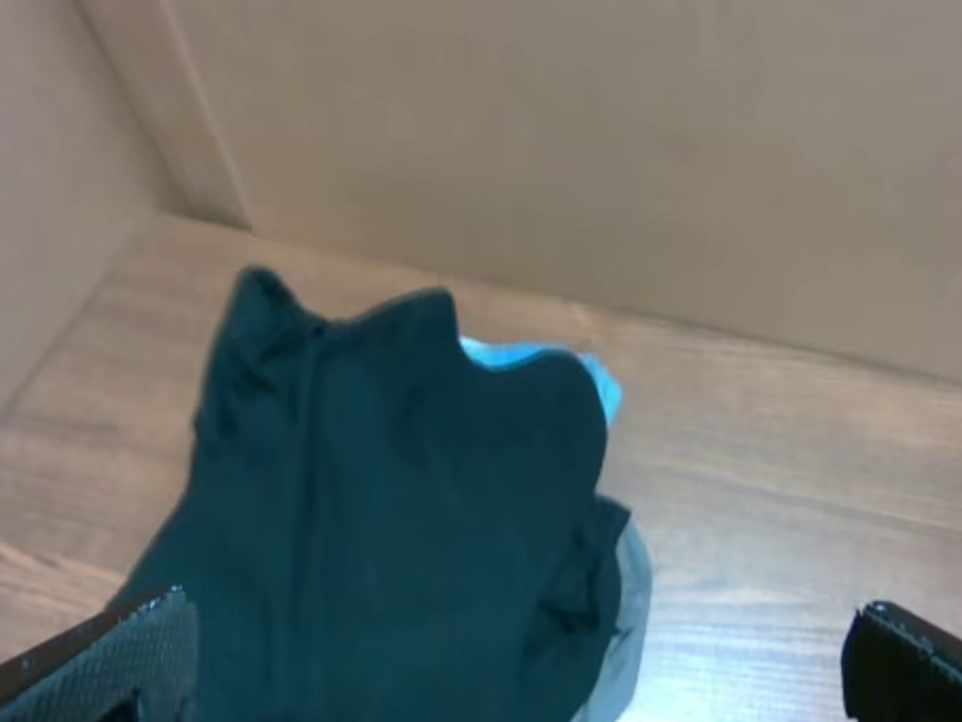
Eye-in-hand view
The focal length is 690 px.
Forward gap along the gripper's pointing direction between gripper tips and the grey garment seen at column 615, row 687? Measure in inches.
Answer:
9.5 in ahead.
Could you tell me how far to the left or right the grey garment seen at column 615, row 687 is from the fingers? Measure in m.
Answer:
0.058 m to the right.
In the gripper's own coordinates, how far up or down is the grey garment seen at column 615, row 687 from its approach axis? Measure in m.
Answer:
In the end effector's frame, the vertical correction needed to align with the grey garment seen at column 615, row 687 is 0.299 m down.
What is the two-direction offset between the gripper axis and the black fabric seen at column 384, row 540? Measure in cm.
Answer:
Move the gripper 7.2 cm to the left and 15.5 cm down.
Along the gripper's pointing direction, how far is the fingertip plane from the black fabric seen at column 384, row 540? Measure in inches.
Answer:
8.2 in in the pointing direction.
